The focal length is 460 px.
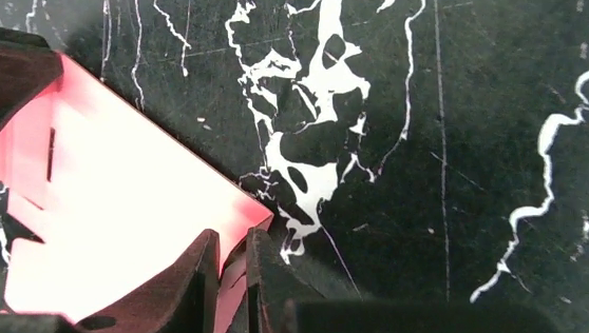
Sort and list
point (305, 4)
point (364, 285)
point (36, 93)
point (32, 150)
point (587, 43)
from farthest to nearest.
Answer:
1. point (32, 150)
2. point (36, 93)
3. point (364, 285)
4. point (305, 4)
5. point (587, 43)

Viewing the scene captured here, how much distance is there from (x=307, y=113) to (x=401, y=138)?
0.030 meters

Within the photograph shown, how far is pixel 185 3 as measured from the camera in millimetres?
153

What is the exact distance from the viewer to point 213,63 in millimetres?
155

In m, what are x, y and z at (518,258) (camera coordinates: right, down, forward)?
(0.059, 0.025, 0.125)

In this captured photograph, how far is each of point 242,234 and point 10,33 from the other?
0.123 metres

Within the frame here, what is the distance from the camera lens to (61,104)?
0.646 feet

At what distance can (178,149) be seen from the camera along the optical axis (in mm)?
172

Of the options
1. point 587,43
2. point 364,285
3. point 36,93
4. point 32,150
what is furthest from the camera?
point 32,150

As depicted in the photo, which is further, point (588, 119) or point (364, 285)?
point (364, 285)

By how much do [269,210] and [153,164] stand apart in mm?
54

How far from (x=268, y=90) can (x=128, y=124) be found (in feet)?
0.224

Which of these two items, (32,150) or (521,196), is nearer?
(521,196)

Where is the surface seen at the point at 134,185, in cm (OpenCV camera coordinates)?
(-6.9, 0.8, 19.0)

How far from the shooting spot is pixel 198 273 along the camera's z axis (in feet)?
0.344

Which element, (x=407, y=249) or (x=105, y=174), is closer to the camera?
(x=407, y=249)

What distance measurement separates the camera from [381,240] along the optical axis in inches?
5.67

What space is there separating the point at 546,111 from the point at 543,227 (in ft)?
0.097

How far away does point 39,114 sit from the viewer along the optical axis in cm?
20.7

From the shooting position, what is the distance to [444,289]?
5.45 inches

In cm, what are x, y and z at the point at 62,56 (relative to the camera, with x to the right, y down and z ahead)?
(-10.0, -4.8, 19.0)

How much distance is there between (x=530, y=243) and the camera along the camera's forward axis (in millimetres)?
122
